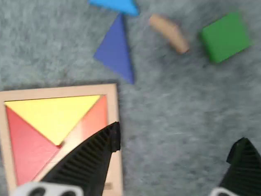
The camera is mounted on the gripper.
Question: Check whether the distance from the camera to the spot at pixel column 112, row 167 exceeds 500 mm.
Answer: No.

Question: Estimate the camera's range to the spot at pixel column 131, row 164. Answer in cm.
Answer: The z-distance from the camera to the spot at pixel column 131, row 164 is 20.6 cm.

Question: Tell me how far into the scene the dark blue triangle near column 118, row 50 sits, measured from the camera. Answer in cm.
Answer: The dark blue triangle near column 118, row 50 lies at roughly 17.9 cm from the camera.

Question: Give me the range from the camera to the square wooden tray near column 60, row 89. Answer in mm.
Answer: Measured from the camera, the square wooden tray near column 60, row 89 is 188 mm away.

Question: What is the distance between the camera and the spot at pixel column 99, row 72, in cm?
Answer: In camera coordinates, the spot at pixel column 99, row 72 has a depth of 19.2 cm.

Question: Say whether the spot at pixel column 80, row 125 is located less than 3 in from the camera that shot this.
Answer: No.

